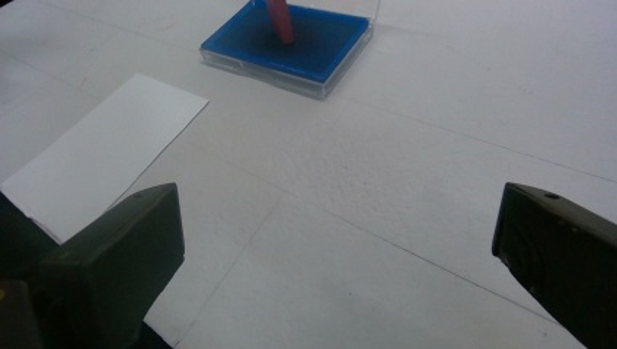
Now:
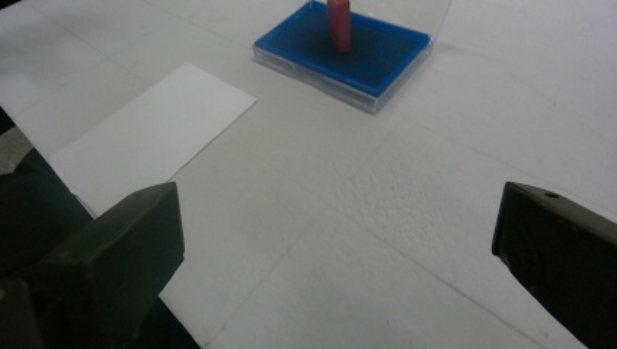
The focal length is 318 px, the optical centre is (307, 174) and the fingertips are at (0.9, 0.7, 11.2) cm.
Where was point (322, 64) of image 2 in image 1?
[268, 58]
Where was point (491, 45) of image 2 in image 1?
[427, 22]
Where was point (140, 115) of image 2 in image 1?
[92, 131]
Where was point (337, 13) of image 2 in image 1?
[275, 7]
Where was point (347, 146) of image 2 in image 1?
[299, 133]
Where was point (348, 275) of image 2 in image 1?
[309, 255]
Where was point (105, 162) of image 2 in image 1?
[60, 182]
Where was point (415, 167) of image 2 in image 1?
[365, 145]
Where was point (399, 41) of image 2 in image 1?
[340, 27]
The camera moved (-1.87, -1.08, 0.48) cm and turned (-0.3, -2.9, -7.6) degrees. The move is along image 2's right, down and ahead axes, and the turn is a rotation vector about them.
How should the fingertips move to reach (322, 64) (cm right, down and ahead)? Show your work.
Match in image 1: (268, 58)
Lens distortion: small
Without the rotation = (268, 58) rotated by (0.3, 2.9, 7.6) degrees = (300, 53)
Disparity in x = 300 − 322 = -22 px
Pixels from centre = 300 − 307 = -7 px
Depth = (focal length × move right − pixels from centre × move ahead) ÷ disparity = (318 × (-1.87) − (-7) × 0.48) ÷ (-22) = (-594.66 − (-3.36)) ÷ (-22) = -591.3 ÷ (-22) = 26.9 cm
Right of the camera = (x − centre x) × depth ÷ focal length = (322 − 307) × 26.9 ÷ 318 = 1.3 cm
Down from the camera = (y − centre y) × depth ÷ focal length = (64 − 174) × 26.9 ÷ 318 = -9.3 cm
Offset = (right, down, depth) − fingertips = (1.3, -9.3, 26.9) − (0.9, 0.7, 11.2) = (0.4, -10.0, 15.7) cm
If I closed now, would that point be between the fingertips? no
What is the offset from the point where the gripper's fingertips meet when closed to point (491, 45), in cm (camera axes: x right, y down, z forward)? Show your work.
Match in image 1: (427, 22)
Lens distortion: small
Without the rotation = (427, 22) rotated by (0.3, 2.9, 7.6) degrees = (466, 35)
Disparity in x = 466 − 491 = -25 px
Pixels from centre = 466 − 307 = 159 px
Depth = (focal length × move right − pixels from centre × move ahead) ÷ disparity = (318 × (-1.87) − 159 × 0.48) ÷ (-25) = (-594.66 − 76.32) ÷ (-25) = -670.98 ÷ (-25) = 26.8 cm
Right of the camera ≈ 15.6 cm
Down from the camera ≈ -11.0 cm
Offset = (right, down, depth) − fingertips = (15.6, -11.0, 26.8) − (0.9, 0.7, 11.2) = (14.7, -11.7, 15.6) cm
If I closed now, would that point be between the fingertips? no
